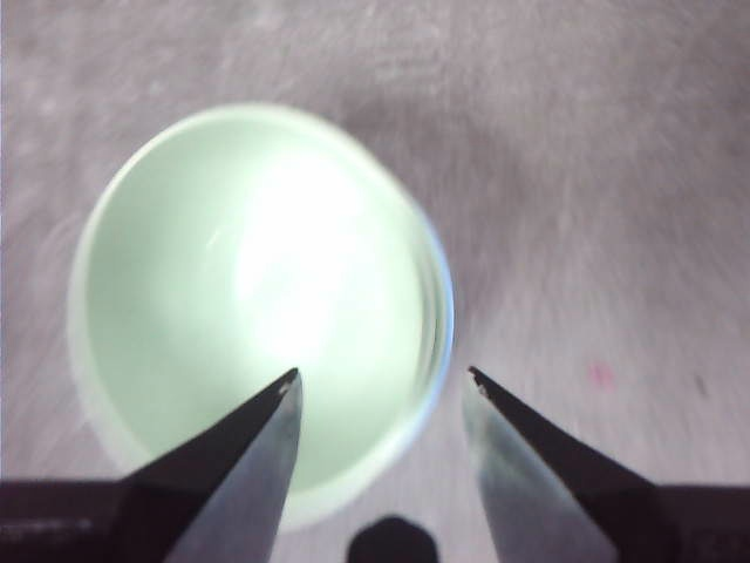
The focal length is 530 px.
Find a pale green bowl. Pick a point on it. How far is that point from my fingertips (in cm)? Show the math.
Where the fingertips would meet: pixel (383, 381), depth ≈ 13.4 cm
Pale green bowl: pixel (251, 249), depth ≈ 24.5 cm
Ahead = object depth - fingertip depth = 24.5 - 13.4 = 11.1 cm
Right of the fingertips ≈ -6.1 cm
Down from the fingertips ≈ -4.0 cm
Distance = sqrt(ahead^2 + right^2 + down^2) = sqrt(11.1^2 + (-6.1)^2 + (-4.0)^2) = 13.3 cm
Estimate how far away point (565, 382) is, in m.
0.224
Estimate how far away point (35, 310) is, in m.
0.305
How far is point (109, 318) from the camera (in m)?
0.201
